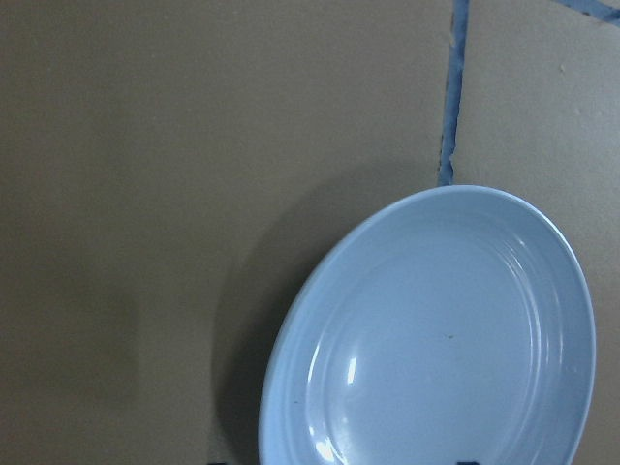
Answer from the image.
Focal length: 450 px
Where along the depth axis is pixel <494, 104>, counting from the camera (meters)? 0.246 m.
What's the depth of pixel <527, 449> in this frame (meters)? 0.259 m.
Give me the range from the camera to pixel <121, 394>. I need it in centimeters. 17.6 cm.
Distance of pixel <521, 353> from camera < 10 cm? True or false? False.
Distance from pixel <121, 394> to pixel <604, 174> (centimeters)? 30.5 cm.
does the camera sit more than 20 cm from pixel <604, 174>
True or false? True.
